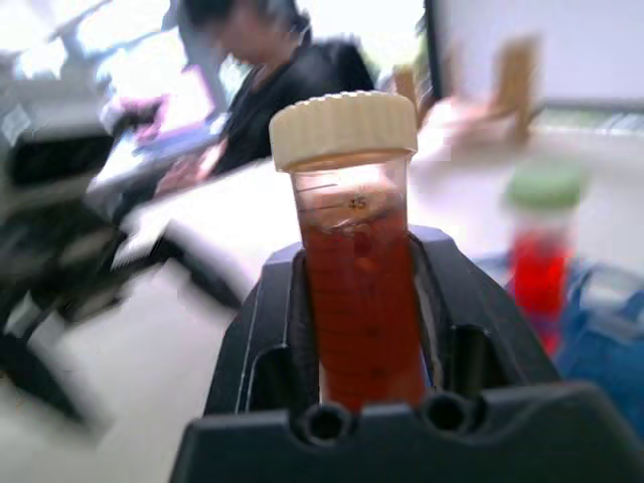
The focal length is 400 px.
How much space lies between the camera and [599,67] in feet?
2.13

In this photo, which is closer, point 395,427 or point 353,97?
point 395,427

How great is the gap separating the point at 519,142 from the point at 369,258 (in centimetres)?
56.0

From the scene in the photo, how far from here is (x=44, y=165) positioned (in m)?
0.15

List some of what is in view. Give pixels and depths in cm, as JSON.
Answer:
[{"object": "cream cap", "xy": [344, 134], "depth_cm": 7.8}]

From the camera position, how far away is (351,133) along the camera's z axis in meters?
0.08

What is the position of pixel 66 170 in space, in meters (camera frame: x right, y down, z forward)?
(-0.099, -0.028, 0.157)

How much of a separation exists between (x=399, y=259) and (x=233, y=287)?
12.9 cm

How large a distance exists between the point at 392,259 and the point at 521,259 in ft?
0.49

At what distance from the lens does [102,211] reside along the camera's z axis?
18.5 centimetres

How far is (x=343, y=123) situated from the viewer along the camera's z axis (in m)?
0.08

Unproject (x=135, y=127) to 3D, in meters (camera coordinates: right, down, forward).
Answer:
(-0.083, -0.052, 0.180)

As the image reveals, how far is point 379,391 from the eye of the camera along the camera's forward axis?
0.09 m

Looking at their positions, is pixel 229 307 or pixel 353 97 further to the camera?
pixel 229 307

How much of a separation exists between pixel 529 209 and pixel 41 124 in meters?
0.21

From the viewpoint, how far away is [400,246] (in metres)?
0.09

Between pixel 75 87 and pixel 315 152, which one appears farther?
pixel 75 87

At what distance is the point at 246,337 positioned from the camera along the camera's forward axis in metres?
0.07
